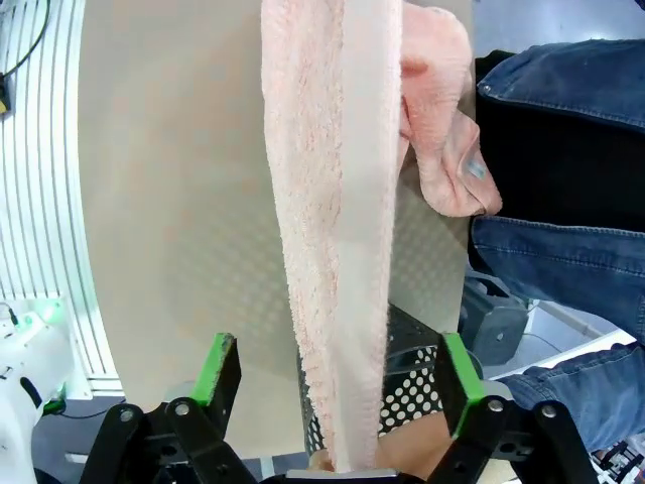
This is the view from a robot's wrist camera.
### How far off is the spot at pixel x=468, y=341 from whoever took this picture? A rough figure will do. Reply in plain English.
Its depth is about 133 centimeters.

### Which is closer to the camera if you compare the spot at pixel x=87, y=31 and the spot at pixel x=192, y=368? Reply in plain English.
the spot at pixel x=87, y=31

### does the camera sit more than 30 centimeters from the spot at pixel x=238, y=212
Yes.

